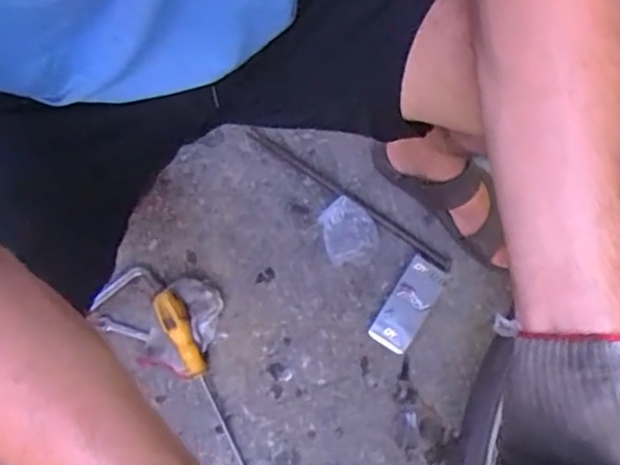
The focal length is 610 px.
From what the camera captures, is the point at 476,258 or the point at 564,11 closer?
the point at 564,11

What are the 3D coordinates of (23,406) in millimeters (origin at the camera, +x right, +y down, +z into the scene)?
(-134, 82, 297)

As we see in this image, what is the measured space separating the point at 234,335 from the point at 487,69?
569 millimetres

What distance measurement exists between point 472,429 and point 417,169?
0.342 m

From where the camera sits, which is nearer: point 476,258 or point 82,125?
point 82,125

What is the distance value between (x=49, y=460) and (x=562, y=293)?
0.267m

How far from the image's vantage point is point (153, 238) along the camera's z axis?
86.3 centimetres

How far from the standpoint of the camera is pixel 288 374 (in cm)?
82.1

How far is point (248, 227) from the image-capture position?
34.42 inches

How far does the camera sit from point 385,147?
0.861 metres

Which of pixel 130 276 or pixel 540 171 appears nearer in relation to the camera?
pixel 540 171

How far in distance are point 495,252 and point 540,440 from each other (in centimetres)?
53.7

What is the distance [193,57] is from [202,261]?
1.496 ft

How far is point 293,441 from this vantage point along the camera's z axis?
80.3cm

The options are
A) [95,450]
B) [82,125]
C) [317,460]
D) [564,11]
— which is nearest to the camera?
[95,450]

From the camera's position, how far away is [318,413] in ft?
2.636

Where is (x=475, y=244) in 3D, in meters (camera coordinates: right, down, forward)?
(0.232, 0.017, 0.849)

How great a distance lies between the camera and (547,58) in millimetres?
324

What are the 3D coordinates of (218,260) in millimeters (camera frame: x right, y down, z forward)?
(-127, 39, 861)

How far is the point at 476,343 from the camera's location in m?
0.823

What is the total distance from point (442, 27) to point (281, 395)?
540 millimetres

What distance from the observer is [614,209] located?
318mm

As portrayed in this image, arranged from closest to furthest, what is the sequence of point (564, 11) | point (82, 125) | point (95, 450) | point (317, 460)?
point (95, 450) < point (564, 11) < point (82, 125) < point (317, 460)
